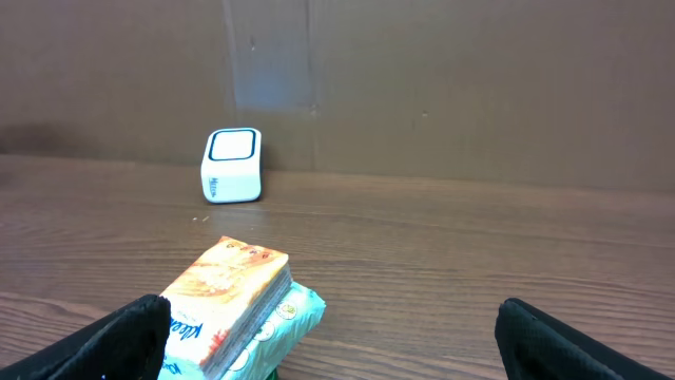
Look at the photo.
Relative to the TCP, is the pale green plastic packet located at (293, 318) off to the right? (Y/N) N
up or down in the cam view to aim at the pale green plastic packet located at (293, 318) down
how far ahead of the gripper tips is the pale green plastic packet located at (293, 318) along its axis approximately 7.6 cm
